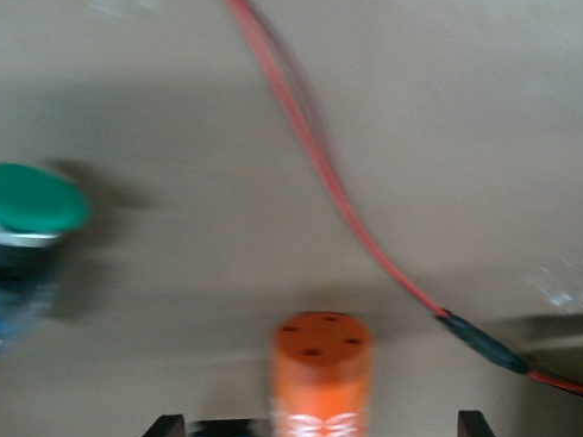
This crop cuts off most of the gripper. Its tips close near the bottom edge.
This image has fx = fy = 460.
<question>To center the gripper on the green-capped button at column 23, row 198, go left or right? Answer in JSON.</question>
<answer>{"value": "left"}</answer>
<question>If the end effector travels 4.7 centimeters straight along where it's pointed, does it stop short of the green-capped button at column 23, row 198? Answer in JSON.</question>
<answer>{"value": false}</answer>
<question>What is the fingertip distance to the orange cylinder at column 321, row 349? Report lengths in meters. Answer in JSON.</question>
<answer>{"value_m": 0.047}</answer>
